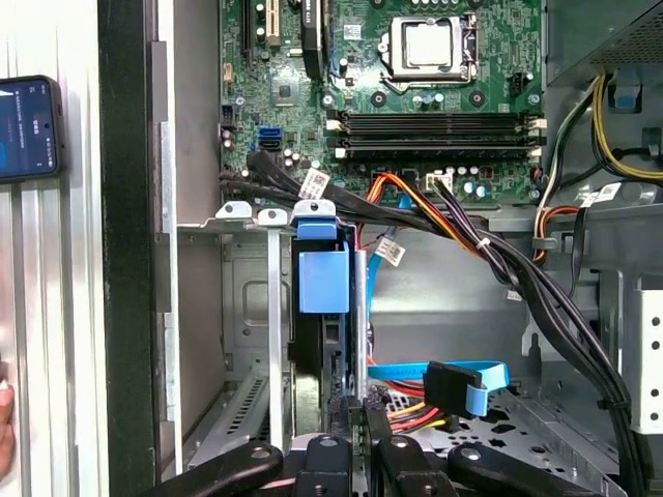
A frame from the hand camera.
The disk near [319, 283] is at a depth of 6.9 in.
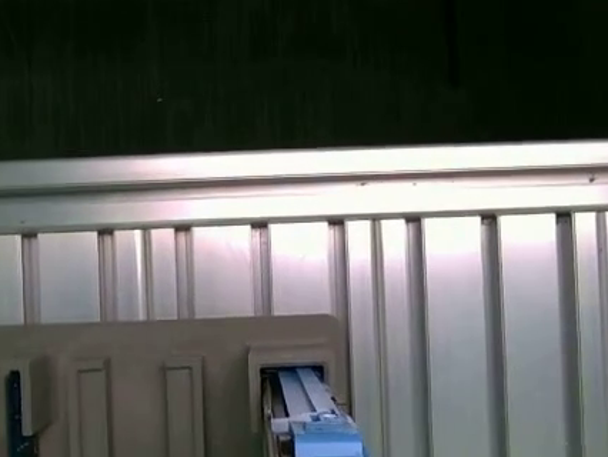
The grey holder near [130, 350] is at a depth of 10.7 in.
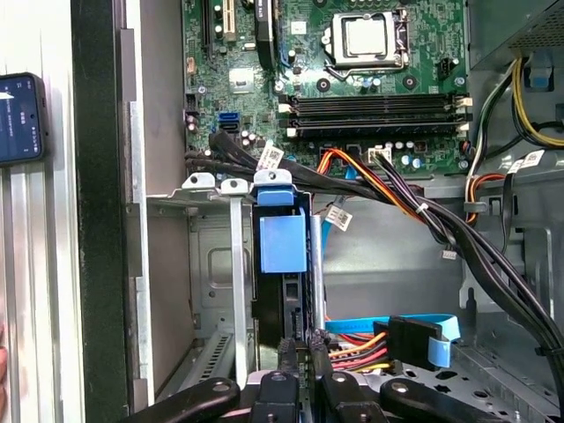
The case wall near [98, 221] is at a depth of 5.7 in.
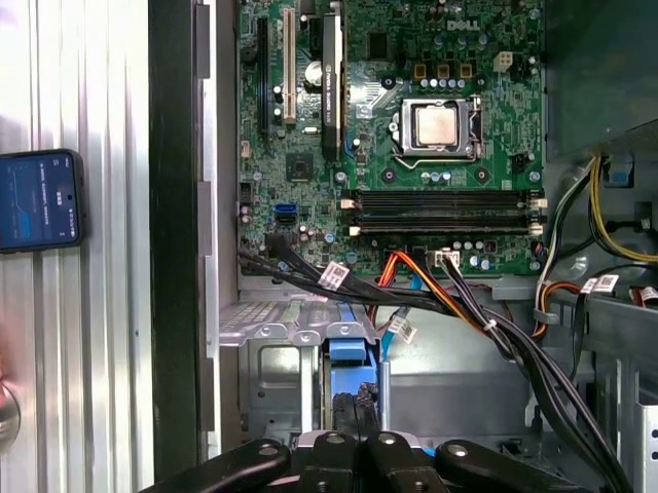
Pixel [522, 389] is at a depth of 13.7 in.
